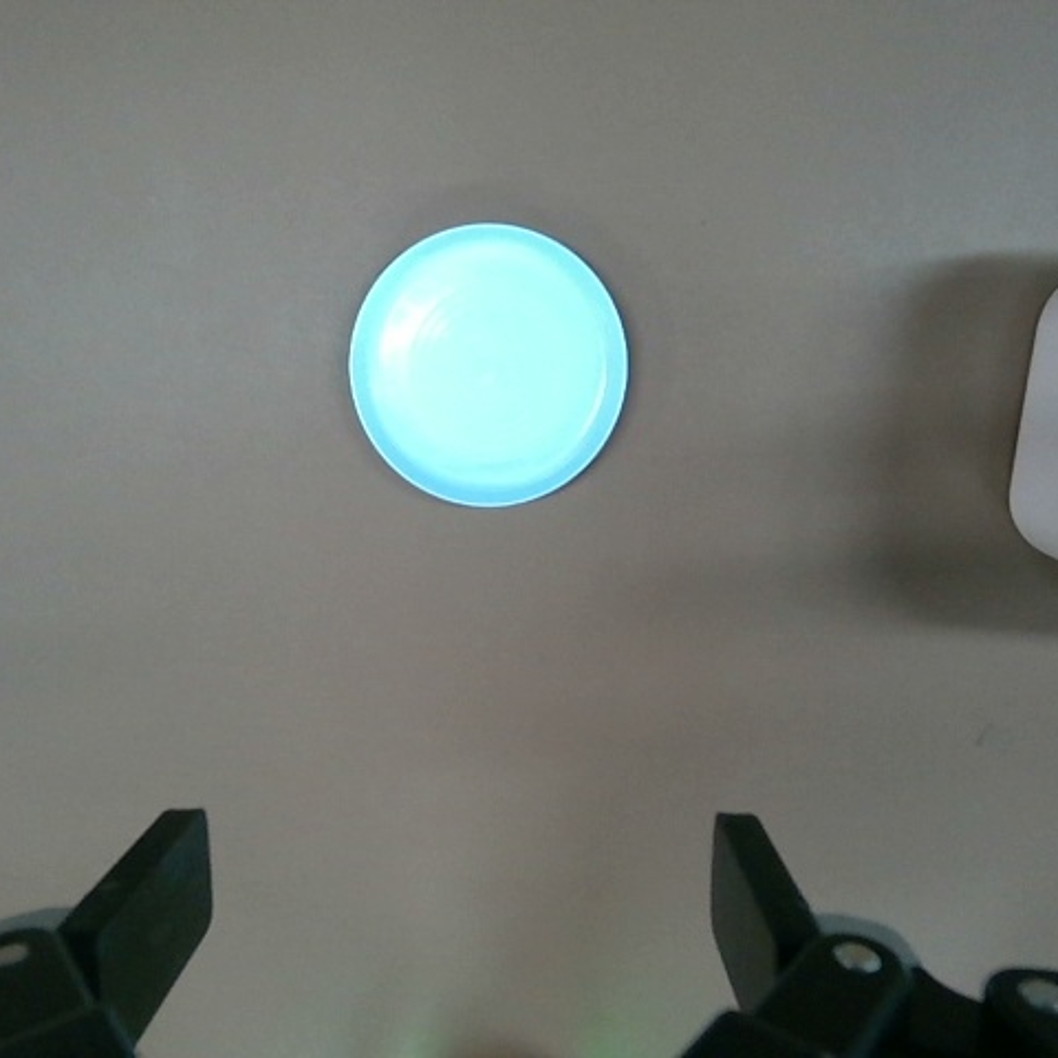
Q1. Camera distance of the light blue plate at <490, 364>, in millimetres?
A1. 580 millimetres

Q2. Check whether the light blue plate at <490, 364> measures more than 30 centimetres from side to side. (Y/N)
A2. N

